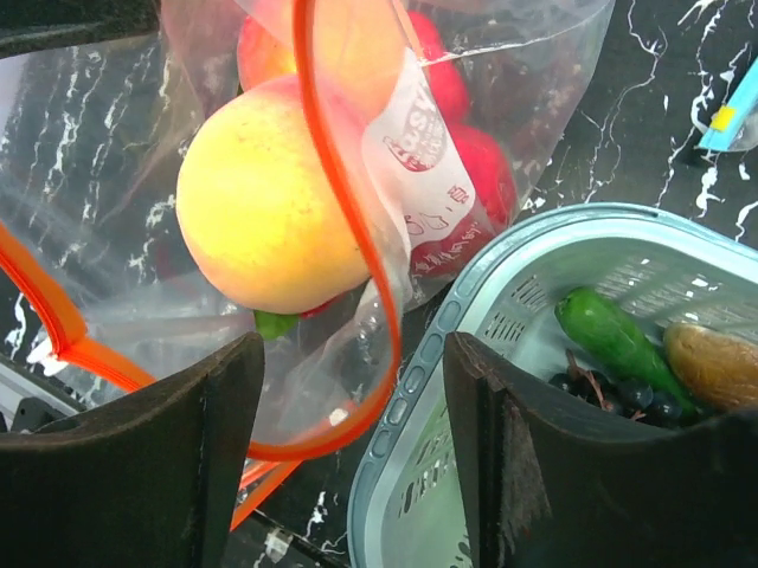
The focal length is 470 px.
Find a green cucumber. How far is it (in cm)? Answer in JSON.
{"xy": [593, 322], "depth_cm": 25.2}
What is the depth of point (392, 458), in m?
0.184
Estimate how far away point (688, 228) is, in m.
0.165
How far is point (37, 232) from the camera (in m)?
0.502
